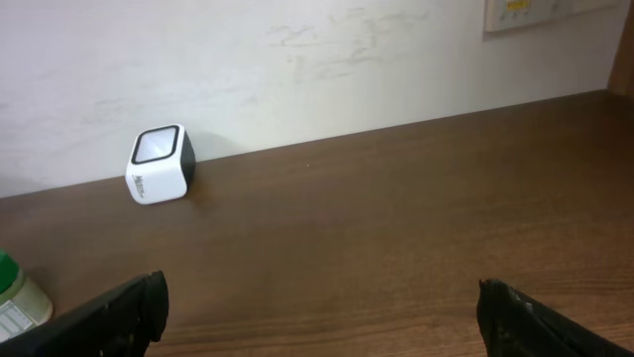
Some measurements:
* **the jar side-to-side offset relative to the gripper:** 28.3 cm left
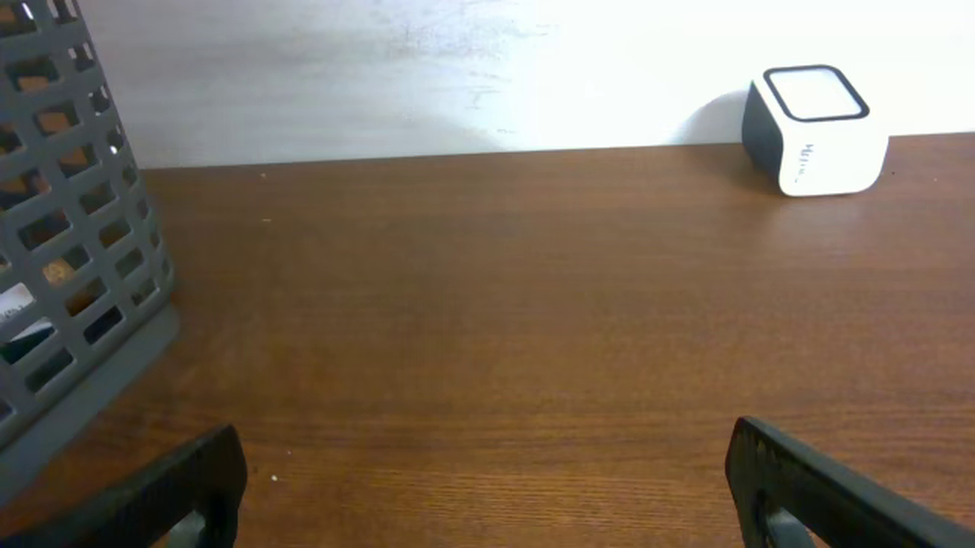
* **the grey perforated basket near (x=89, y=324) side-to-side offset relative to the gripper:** 23.1 cm left
